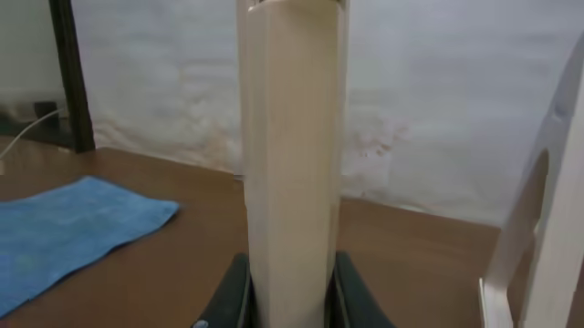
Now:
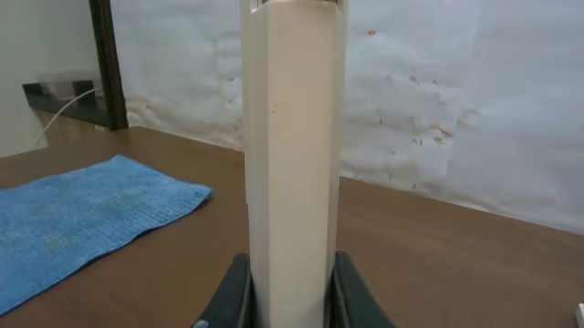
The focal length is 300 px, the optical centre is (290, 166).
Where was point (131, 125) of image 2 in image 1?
[98, 146]
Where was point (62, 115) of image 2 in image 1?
[23, 137]
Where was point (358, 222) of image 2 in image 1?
hidden
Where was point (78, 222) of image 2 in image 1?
[50, 242]
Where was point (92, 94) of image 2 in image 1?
[55, 116]
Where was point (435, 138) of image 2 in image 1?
[377, 151]
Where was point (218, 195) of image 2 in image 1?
[186, 210]
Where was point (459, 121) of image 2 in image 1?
[395, 137]
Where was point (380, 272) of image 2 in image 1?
hidden
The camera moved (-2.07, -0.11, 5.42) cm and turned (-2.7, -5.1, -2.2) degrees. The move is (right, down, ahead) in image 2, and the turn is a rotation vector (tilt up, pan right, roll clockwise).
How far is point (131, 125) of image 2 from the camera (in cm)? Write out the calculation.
Match in image 1: (98, 146)
Lens distortion: small
Corrected for the turn = (98, 146) rotated by (2.7, 5.1, 2.2) degrees = (134, 127)
Shift in x = 134 - 131 = 3 px, too small to triangulate
Depth ≈ 89.5 cm
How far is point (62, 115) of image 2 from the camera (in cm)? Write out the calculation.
Match in image 1: (23, 137)
Lens distortion: small
Corrected for the turn = (23, 137) rotated by (2.7, 5.1, 2.2) degrees = (67, 116)
Shift in x = 67 - 62 = 5 px, too small to triangulate
Depth ≈ 138.6 cm
